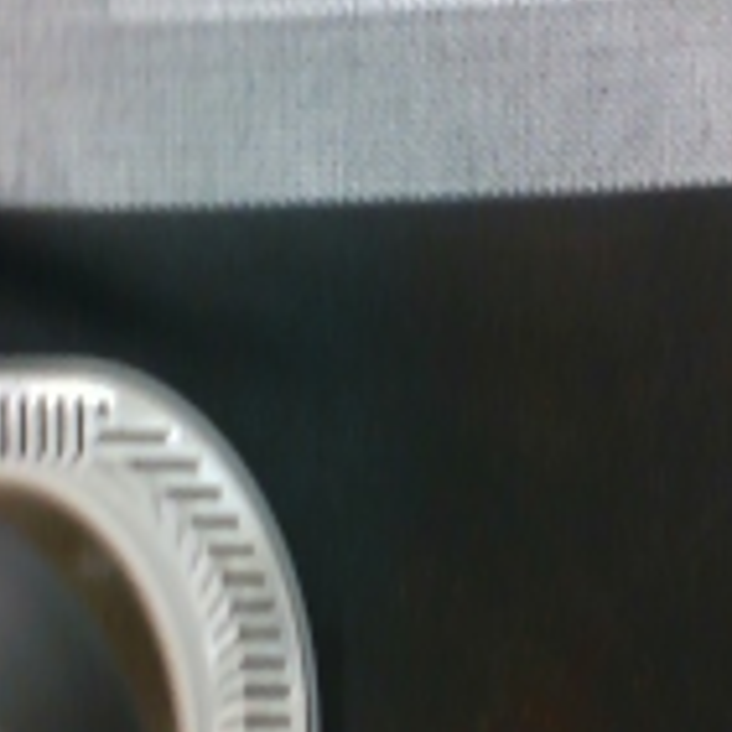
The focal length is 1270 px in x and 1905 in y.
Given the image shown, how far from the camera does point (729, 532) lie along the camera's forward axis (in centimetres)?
40.1

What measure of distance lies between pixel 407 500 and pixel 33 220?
0.132 metres

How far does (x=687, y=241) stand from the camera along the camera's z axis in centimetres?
40.5

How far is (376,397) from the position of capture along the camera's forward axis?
0.401 metres

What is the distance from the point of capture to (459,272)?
1.326ft

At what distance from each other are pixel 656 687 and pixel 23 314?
212 millimetres

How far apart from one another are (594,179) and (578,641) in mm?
97

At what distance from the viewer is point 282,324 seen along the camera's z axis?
15.81 inches

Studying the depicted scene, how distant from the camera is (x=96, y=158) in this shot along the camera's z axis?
40.3cm

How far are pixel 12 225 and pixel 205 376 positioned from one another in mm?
68

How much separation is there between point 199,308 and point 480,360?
0.293 feet

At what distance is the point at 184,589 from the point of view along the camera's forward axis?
34.9cm

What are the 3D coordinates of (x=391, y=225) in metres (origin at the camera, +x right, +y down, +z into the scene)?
(0.008, -0.030, 0.404)

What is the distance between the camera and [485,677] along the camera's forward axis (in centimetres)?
39.8

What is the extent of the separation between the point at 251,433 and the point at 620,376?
116 mm

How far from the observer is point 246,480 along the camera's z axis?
377mm

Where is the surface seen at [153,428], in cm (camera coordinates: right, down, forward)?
(-6.3, 1.2, 37.6)

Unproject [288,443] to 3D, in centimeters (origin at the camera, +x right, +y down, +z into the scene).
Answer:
(-2.5, 1.6, 39.9)
